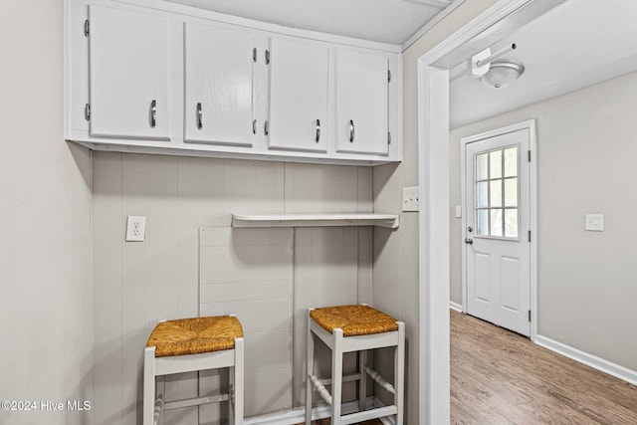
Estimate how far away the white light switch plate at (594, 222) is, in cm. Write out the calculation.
Opposite edges: (584, 222), (603, 222)
Actual size ≈ 15.9 cm
Size in the image = 603 − 584 = 19 px
Focal length ≈ 340 px
Distance = focal length × actual size ÷ size in the image = 340 × 15.9 ÷ 19 = 284.5 cm
